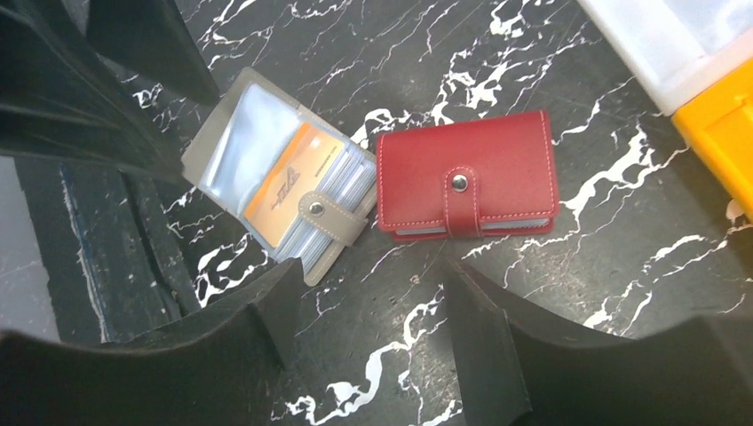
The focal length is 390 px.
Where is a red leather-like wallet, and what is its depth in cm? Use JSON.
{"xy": [466, 175], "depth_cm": 22.1}
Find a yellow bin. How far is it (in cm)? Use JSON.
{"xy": [712, 120], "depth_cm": 18.5}
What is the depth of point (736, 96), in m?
0.18
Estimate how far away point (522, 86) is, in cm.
26.0
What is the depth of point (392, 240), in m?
0.27
